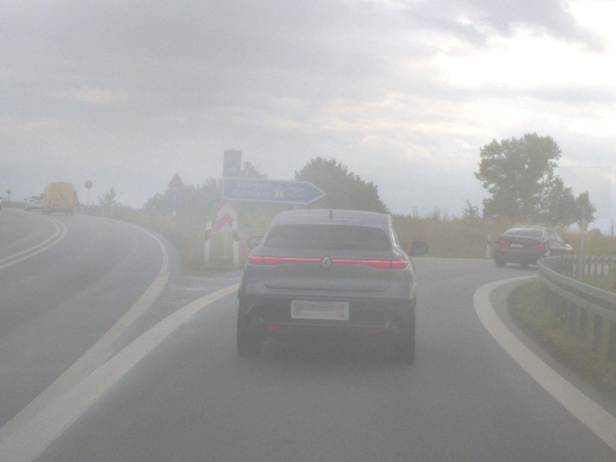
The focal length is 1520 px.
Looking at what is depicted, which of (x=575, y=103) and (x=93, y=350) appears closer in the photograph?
(x=93, y=350)

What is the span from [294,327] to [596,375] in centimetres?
316

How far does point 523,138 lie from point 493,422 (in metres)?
25.8

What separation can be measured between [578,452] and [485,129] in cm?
2718

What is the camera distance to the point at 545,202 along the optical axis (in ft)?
119

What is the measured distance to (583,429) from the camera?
10.7m

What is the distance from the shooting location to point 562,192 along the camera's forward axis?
36.2 m

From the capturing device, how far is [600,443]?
1004cm

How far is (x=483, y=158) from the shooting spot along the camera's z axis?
36.4 metres

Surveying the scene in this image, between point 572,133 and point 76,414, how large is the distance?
26823 millimetres

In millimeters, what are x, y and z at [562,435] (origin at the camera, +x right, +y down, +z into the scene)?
(1768, 1410, 10513)

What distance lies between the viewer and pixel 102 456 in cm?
905

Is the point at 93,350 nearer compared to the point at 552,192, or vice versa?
the point at 93,350

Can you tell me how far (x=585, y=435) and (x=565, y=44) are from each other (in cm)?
2637

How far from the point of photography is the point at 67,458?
29.2 feet

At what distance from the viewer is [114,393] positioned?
1184 cm

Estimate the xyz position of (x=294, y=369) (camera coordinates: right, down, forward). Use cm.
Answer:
(-12, 125, 1374)

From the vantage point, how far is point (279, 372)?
13.8m

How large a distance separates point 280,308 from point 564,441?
169 inches

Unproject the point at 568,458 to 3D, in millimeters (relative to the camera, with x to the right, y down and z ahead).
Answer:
(1645, 1425, 9542)
